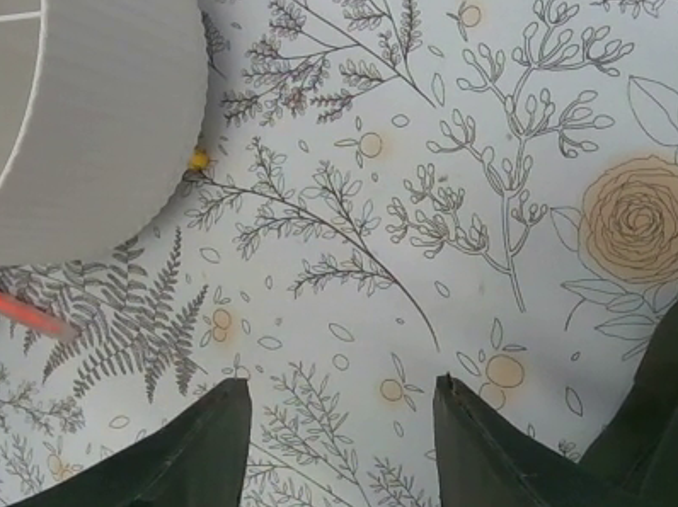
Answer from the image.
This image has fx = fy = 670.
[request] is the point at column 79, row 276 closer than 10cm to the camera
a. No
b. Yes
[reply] a.
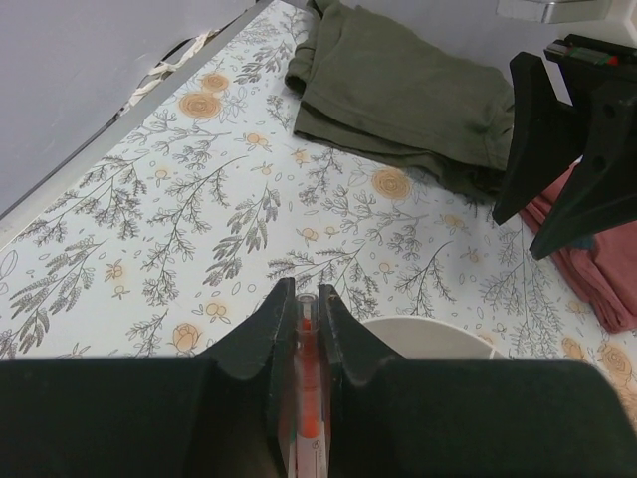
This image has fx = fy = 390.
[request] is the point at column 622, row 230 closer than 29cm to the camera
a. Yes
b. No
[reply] b.
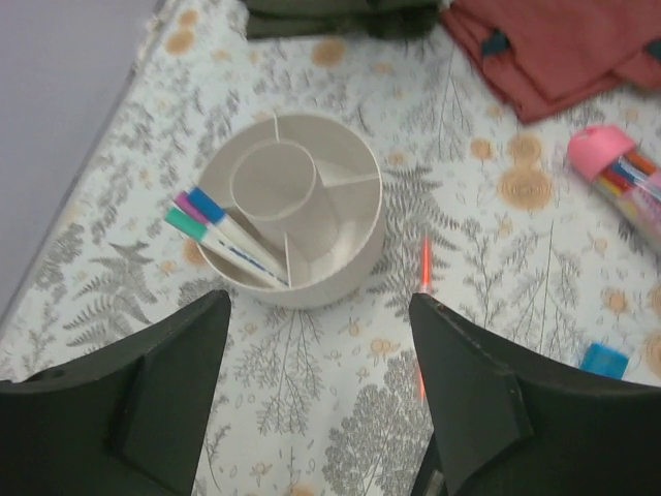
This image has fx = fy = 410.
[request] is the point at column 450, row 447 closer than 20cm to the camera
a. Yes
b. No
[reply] a.
